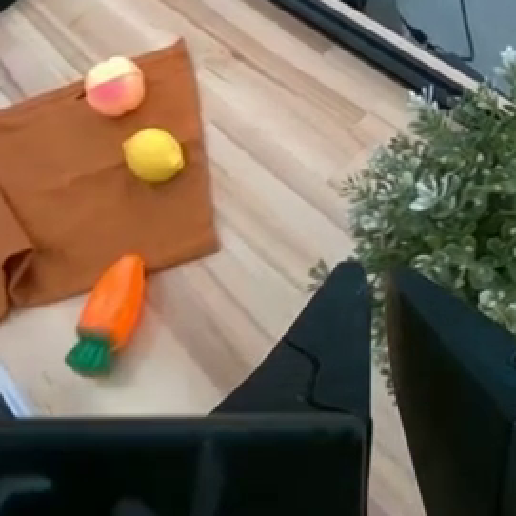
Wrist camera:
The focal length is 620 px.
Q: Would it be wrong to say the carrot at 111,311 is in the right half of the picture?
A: yes
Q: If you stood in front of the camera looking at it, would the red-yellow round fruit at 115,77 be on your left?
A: no
